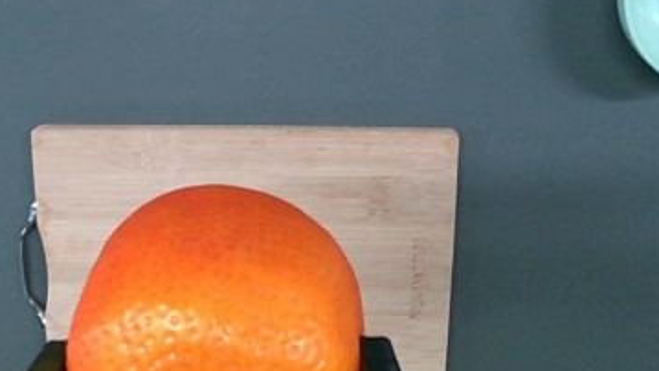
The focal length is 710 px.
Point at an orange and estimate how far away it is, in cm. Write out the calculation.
Position in the image: (219, 322)
Opposite edges: (69, 356), (359, 365)
Size in pixels = sqrt((359 - 69)**2 + (365 - 356)**2) = 290 px
Actual size ~ 5.6 cm
Depth = focal length * actual size / size in pixels = 710 * 5.6 / 290 = 13.7 cm
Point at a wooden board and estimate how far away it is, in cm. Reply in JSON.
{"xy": [379, 184], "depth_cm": 54.8}
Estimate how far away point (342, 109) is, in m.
0.551
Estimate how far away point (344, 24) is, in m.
0.538
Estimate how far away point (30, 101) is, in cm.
56.3
